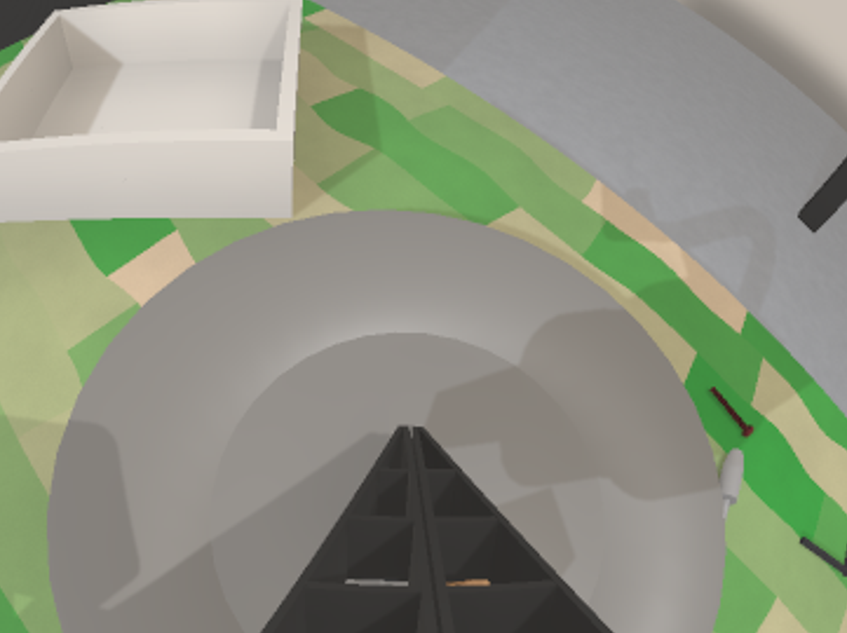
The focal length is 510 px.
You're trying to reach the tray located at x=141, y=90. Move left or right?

left

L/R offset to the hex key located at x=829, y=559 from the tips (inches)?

right by 7.5 in

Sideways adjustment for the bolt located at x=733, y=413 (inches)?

right by 5.5 in

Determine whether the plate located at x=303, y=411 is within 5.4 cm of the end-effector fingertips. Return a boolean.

true

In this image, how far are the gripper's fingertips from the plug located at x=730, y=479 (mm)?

128 mm

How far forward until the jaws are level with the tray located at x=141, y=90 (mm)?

111 mm

